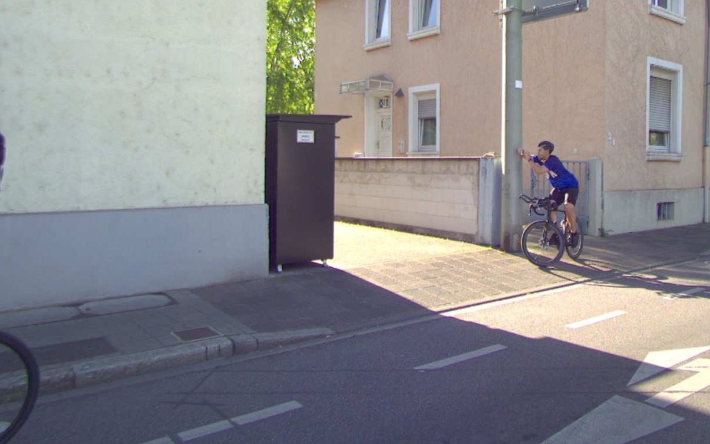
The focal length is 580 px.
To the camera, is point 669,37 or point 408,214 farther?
point 669,37

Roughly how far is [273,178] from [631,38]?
28.9 feet

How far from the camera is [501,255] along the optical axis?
902 centimetres

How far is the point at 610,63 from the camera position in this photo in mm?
11445

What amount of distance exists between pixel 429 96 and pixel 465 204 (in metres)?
6.68

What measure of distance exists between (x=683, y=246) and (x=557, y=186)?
3.38 metres

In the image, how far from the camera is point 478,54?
46.8 ft

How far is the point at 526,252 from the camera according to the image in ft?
29.1

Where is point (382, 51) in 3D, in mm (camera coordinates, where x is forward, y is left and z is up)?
(17573, -824, 5038)

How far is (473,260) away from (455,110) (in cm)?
740

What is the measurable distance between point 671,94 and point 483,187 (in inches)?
274

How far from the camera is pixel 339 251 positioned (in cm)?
916

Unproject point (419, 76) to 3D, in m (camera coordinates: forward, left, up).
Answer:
(16.20, -1.82, 3.95)

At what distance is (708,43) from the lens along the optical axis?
13.9m

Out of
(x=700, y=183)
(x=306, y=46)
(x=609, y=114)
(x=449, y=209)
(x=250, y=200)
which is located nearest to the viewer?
(x=250, y=200)

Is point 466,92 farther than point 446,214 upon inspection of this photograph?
Yes

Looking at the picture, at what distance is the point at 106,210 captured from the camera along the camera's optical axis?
20.7ft

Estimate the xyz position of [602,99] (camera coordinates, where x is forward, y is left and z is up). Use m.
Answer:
(11.59, -5.14, 2.44)

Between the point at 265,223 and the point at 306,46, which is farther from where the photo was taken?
the point at 306,46

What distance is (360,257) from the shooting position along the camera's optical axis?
8.54 meters

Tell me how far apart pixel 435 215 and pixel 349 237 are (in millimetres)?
1700

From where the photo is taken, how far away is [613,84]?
1161 centimetres

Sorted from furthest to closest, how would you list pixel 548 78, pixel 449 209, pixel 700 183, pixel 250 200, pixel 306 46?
pixel 306 46, pixel 700 183, pixel 548 78, pixel 449 209, pixel 250 200
